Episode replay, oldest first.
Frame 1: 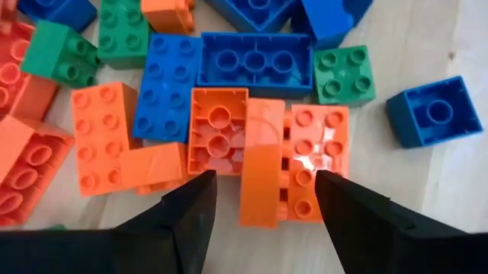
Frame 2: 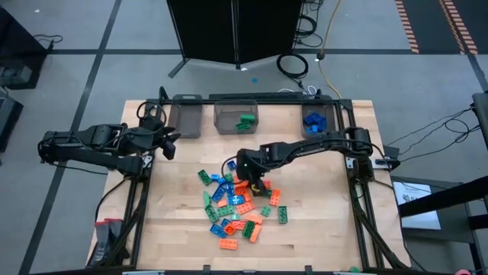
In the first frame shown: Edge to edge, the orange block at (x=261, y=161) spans 0.019 m.
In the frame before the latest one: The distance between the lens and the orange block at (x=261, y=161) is 0.120 m.
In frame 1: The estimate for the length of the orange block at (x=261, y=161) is 0.063 m.
